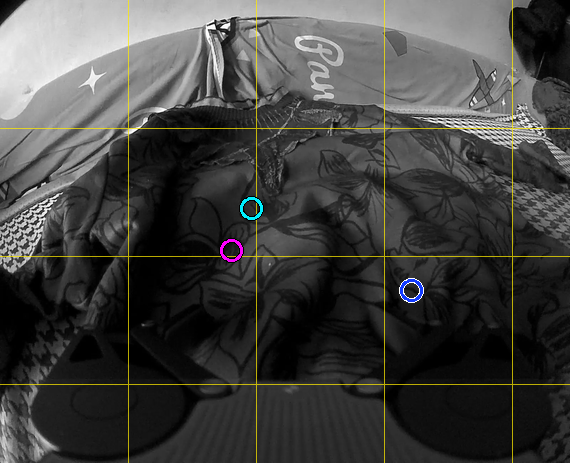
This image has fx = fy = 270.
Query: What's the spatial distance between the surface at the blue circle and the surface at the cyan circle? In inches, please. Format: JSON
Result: {"estimate_in": 5.2}
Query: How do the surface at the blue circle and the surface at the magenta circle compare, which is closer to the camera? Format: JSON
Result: {"estimate": "surface at the blue circle"}
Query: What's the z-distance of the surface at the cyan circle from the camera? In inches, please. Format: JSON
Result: {"estimate_in": 8.1}
